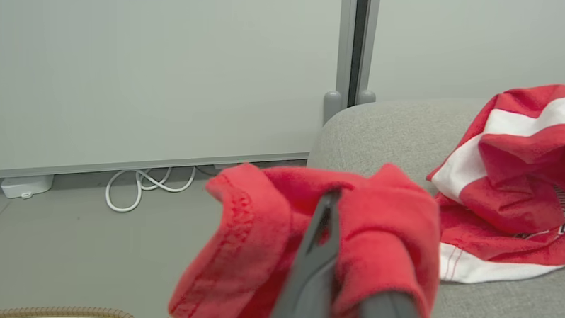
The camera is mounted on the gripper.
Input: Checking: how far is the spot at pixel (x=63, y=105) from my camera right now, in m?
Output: 0.764m
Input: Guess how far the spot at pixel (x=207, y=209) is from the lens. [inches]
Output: 32.5in
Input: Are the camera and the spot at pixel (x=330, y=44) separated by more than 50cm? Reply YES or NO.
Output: YES
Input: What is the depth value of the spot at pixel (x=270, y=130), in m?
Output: 0.822m
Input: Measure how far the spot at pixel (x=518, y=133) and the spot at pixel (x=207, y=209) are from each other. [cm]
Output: 70.5cm
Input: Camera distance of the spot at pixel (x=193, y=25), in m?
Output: 0.685m
